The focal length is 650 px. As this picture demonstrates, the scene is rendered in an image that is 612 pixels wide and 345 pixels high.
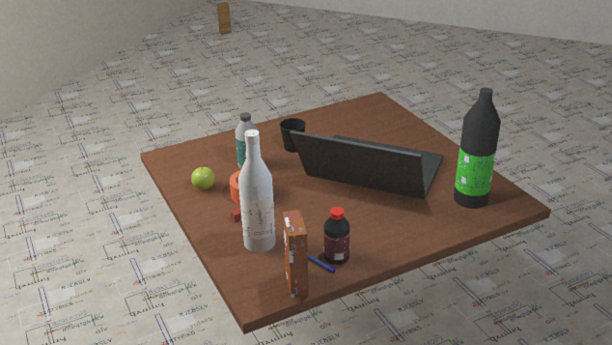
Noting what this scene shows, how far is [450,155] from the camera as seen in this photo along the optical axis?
189.1cm

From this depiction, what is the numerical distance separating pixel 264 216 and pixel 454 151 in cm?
69.7

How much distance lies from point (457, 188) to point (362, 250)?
12.68 inches

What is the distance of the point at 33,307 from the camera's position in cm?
228.2

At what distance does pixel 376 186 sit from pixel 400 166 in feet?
0.500

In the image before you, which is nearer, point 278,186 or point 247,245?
point 247,245

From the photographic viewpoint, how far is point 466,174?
1.623 metres

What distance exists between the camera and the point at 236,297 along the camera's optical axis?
55.48 inches

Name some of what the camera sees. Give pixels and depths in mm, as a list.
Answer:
- box (295, 253): 1340 mm
- cup (287, 128): 1935 mm
- laptop (368, 163): 1638 mm
- bottle (337, 238): 1450 mm

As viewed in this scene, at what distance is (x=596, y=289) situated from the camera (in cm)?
230.9

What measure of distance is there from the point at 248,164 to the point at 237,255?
0.773 ft

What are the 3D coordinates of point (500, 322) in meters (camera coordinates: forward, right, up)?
(2.184, 0.653, -0.502)

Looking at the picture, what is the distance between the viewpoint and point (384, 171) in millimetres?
1644

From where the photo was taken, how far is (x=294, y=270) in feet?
4.474

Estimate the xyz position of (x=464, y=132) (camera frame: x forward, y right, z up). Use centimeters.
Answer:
(158.2, 38.4, 9.6)

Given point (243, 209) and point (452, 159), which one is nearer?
point (243, 209)

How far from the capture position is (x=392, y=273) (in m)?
1.487

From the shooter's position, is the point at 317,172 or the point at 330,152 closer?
the point at 330,152
